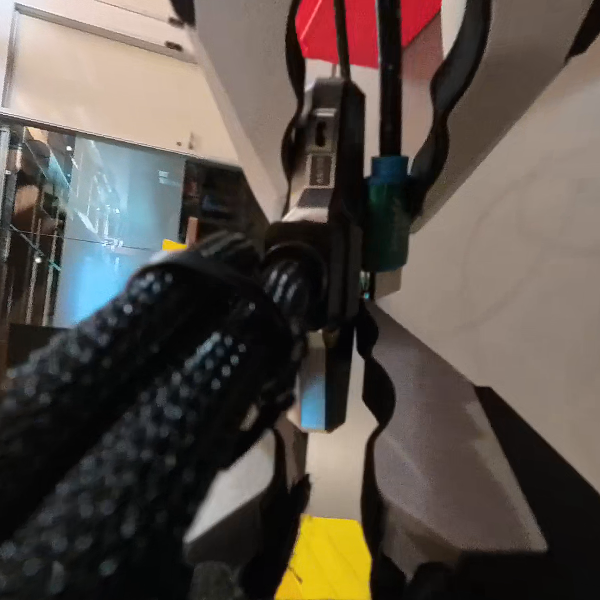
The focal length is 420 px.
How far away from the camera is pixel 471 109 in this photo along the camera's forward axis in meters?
0.101

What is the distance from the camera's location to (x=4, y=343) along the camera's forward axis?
3.617m

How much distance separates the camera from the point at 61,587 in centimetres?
3.5

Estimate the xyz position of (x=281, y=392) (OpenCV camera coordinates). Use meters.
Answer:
(-0.003, 0.017, 0.075)

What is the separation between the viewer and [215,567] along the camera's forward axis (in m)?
0.057

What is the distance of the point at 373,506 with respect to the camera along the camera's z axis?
0.068 m

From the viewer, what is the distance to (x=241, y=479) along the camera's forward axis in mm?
71

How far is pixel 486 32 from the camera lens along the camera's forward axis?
0.089 meters

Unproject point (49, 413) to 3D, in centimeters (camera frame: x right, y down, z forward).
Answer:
(-2.6, 1.2, 4.5)

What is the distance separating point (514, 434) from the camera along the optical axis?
0.078 metres

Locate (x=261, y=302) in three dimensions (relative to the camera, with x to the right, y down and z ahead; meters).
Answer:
(-0.006, 0.001, 0.069)

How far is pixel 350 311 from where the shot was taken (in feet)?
0.347
